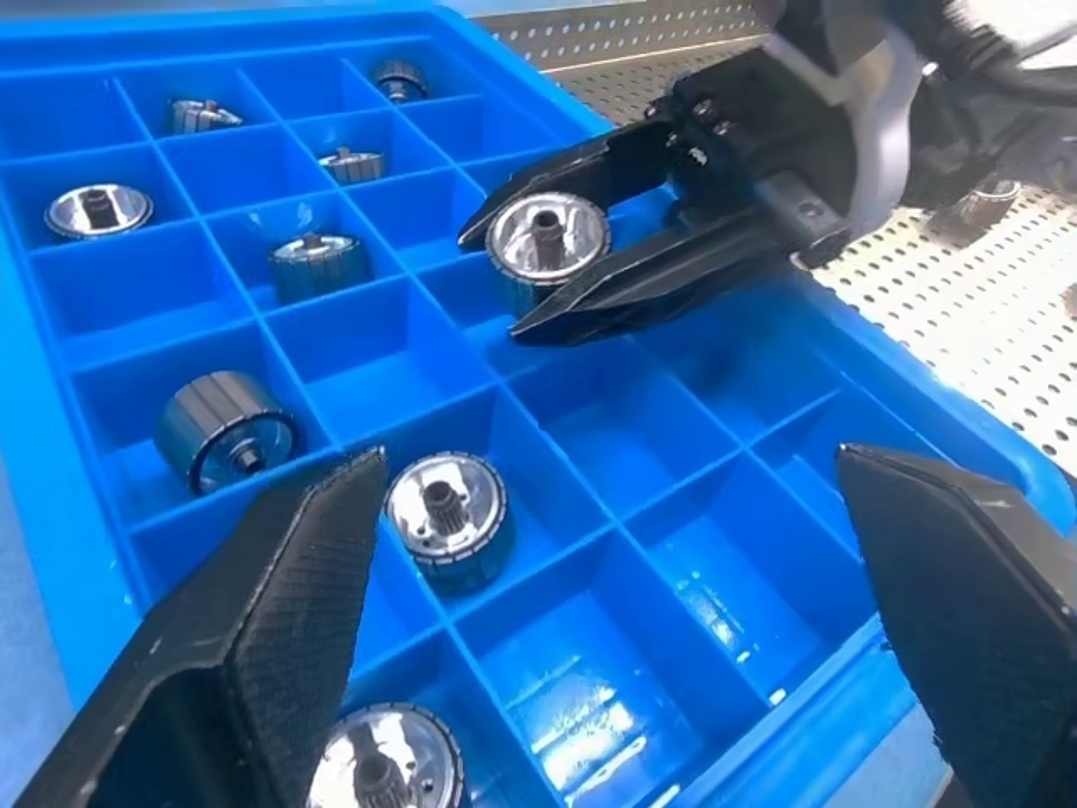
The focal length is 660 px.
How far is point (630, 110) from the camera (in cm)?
50.2
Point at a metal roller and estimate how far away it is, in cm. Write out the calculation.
Pixel: (226, 430)
Edge pixels: (165, 458), (277, 402)
Size in pixels = √((277 − 165)² + (458 − 402)²) = 125 px
Physical size ≈ 3.4 cm
Depth = focal length × physical size / size in pixels = 660 × 3.4 / 125 = 18.0 cm
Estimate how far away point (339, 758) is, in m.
0.143
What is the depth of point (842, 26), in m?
0.159
